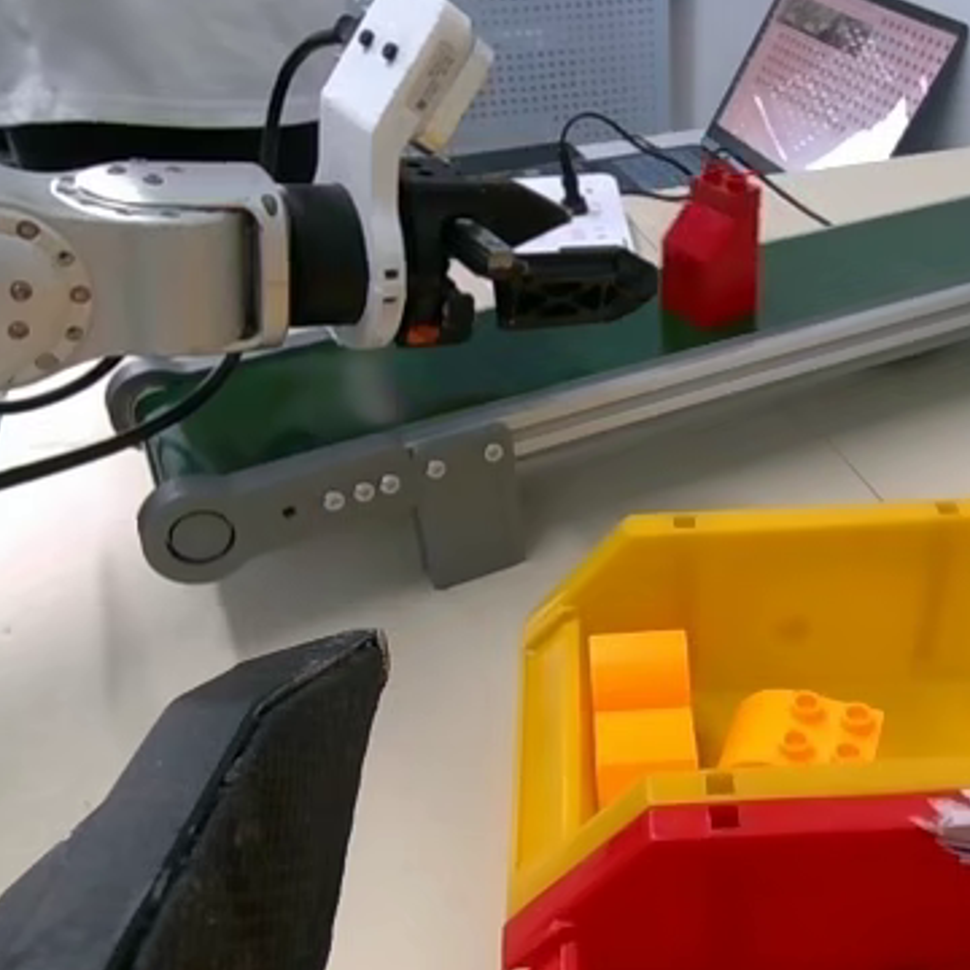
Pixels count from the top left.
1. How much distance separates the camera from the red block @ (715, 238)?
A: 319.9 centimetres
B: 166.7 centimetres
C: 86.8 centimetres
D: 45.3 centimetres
D: 45.3 centimetres
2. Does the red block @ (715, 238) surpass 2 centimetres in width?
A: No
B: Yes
B: Yes
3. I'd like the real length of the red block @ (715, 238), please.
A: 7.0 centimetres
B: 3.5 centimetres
A: 7.0 centimetres
